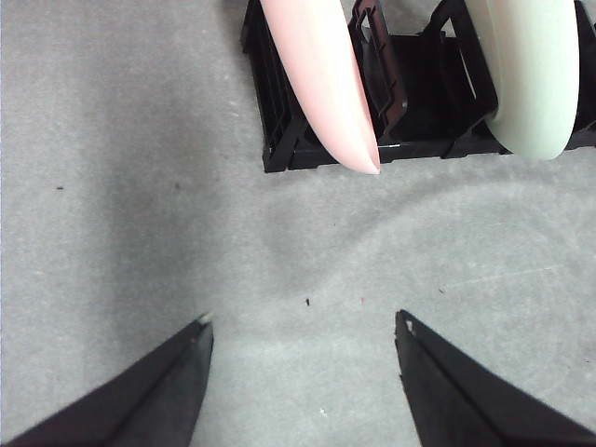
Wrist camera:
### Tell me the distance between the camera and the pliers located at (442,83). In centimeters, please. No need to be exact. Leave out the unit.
No pliers in this image

### Work out how far the grey table located at (139,186) is from the camera's viewpoint. In centimeters, please. No need to be exact. Leave out the unit.
29

